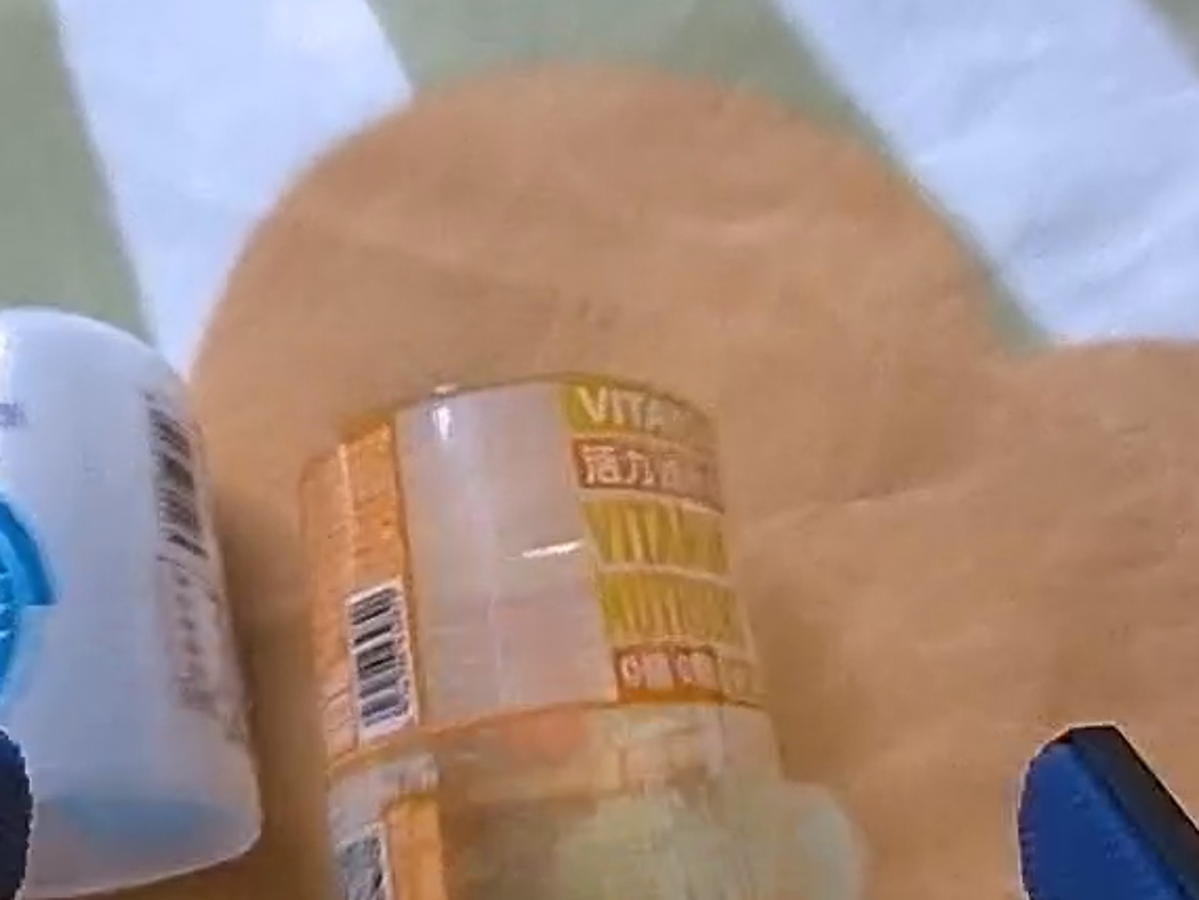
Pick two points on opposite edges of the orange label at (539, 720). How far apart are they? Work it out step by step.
Real span ≈ 5.2 cm
Endpoints: (323, 736), (764, 704)
Span in pixels = √((764 − 323)² + (736 − 704)²) = 442 px
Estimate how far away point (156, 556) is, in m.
0.17
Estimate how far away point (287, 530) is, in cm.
20.8
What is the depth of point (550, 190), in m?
0.23
